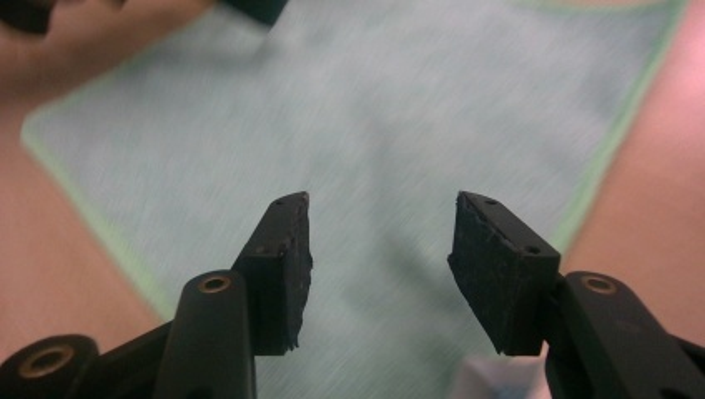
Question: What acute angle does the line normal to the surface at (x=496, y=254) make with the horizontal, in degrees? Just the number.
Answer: 8

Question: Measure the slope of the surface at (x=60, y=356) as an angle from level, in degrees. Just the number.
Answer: 35

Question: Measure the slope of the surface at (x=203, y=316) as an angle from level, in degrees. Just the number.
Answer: 36

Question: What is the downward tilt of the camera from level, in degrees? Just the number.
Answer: 55

